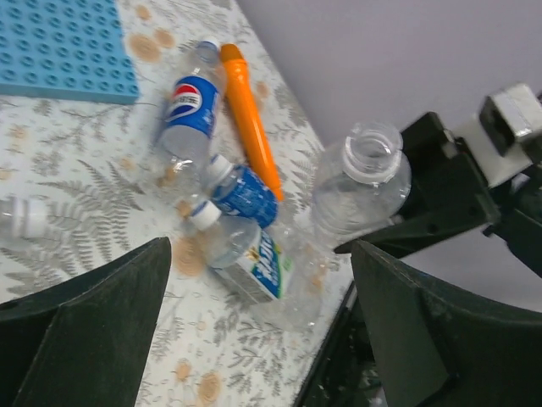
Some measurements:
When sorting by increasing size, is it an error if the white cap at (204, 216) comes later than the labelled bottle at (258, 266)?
Yes.
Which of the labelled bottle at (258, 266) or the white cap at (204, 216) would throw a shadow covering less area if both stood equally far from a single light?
The white cap.
